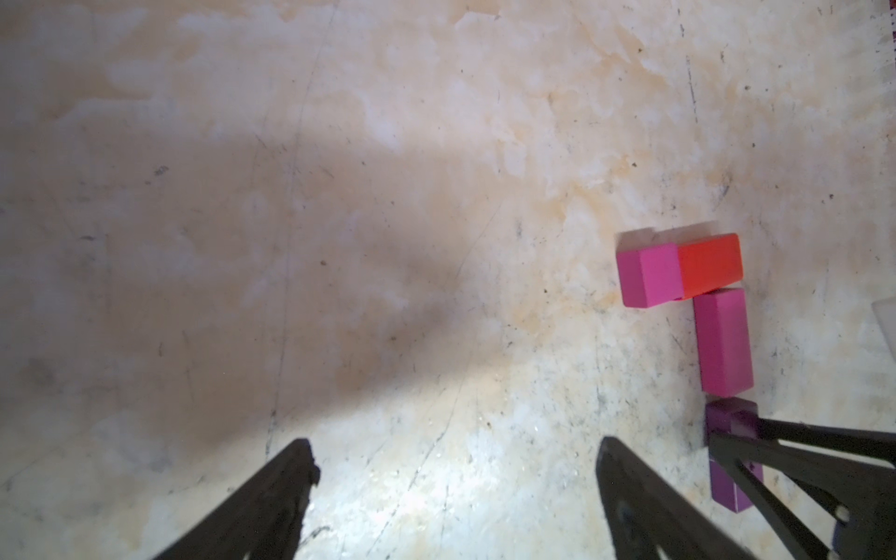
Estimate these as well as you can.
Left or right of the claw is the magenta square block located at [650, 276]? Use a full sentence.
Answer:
To bring the tool in line with the magenta square block located at [650, 276], nudge it right.
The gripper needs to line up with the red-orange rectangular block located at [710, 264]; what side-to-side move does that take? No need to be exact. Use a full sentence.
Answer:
Taken left-right from the claw, the red-orange rectangular block located at [710, 264] is located 16 centimeters to the right.
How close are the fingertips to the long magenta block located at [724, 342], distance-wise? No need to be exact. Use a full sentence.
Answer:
From the fingertips, the distance to the long magenta block located at [724, 342] comes to 19 centimeters.
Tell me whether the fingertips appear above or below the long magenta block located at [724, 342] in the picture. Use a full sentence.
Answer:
In the picture, the fingertips are below the long magenta block located at [724, 342].
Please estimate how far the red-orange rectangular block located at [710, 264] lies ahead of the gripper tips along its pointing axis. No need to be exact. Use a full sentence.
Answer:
Looking down the gripper's axis, the fingertips are behind the red-orange rectangular block located at [710, 264] by 11 centimeters.
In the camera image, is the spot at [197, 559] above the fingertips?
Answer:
No.
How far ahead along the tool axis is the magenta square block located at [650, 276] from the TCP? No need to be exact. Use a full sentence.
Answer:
The along-axis distance from the fingertips to the magenta square block located at [650, 276] works out to 9 centimeters.
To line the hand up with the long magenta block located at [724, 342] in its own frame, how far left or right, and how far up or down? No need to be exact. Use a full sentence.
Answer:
The sideways and vertical offset from the gripper's axis to the long magenta block located at [724, 342] is 17 centimeters to the right and 3 centimeters down.
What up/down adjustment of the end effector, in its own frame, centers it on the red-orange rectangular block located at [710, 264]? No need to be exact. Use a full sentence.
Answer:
In the eye-in-hand camera, the up/down gap between the gripper's aim and the red-orange rectangular block located at [710, 264] is 1 centimeter up.
